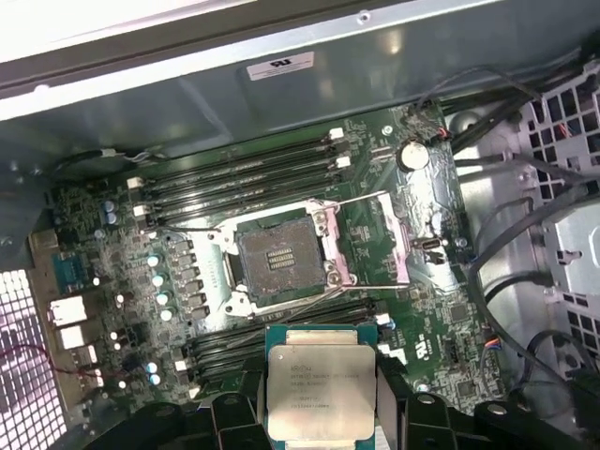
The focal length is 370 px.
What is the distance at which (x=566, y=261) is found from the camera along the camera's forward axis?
0.198m

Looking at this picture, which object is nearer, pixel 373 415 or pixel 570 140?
pixel 373 415

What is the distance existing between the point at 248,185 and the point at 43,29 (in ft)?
0.715

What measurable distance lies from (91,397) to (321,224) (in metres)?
0.212

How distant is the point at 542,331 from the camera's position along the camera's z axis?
273 millimetres

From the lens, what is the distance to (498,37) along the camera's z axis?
18.8cm

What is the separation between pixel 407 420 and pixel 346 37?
12.6 cm

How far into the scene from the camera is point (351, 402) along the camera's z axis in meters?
0.141

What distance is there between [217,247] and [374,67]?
165mm

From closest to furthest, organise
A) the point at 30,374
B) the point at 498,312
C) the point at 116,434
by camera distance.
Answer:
1. the point at 116,434
2. the point at 30,374
3. the point at 498,312

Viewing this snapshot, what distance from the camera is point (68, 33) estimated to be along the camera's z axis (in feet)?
0.992

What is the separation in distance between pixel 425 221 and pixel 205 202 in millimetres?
166

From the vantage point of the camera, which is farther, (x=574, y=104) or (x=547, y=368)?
(x=547, y=368)

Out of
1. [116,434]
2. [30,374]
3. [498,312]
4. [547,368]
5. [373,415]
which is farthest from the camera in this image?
[498,312]

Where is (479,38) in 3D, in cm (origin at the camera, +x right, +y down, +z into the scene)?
(9.0, -9.5, 18.4)

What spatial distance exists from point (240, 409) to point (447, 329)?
0.220m

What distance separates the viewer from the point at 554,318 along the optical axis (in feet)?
0.976

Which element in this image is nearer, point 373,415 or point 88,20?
point 373,415

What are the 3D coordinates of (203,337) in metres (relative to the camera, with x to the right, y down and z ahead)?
(-0.073, 0.082, 0.281)

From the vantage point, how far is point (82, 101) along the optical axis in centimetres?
13.2

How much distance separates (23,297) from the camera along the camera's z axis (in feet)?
0.779

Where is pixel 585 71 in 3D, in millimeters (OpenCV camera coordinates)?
(174, -96, 223)

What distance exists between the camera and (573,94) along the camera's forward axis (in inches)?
9.16
